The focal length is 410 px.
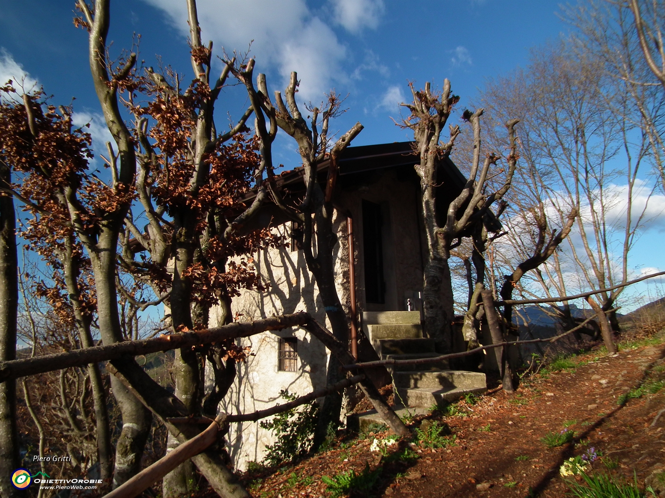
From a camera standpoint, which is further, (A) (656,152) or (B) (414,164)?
(A) (656,152)

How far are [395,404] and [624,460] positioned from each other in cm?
285

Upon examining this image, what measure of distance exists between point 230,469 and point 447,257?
519 cm

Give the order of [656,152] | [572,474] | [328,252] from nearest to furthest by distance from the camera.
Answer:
[572,474] < [328,252] < [656,152]

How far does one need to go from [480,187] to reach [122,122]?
5566mm

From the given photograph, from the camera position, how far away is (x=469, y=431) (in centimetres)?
404

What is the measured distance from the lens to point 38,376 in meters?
12.1

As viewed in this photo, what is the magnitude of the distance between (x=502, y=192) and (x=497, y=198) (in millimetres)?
206

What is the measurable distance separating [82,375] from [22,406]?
6294mm

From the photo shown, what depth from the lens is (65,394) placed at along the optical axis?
10070 mm

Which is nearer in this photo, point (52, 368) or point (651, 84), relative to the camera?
point (52, 368)

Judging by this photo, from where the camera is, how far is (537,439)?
144 inches

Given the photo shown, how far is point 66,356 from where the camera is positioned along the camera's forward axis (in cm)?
236

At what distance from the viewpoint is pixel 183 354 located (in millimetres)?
4969

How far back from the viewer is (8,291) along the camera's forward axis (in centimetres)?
488

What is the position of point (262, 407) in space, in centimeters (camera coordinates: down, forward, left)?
(295, 755, 131)

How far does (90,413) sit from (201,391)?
22.1ft

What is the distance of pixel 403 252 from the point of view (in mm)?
8305

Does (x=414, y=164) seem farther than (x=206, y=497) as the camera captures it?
Yes

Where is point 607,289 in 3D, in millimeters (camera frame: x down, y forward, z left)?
(486, 4895, -3305)

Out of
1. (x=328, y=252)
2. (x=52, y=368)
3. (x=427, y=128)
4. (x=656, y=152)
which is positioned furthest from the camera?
(x=656, y=152)

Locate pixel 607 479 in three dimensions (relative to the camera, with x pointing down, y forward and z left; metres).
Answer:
(1.41, 2.49, -1.67)

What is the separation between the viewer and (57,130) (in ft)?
15.7
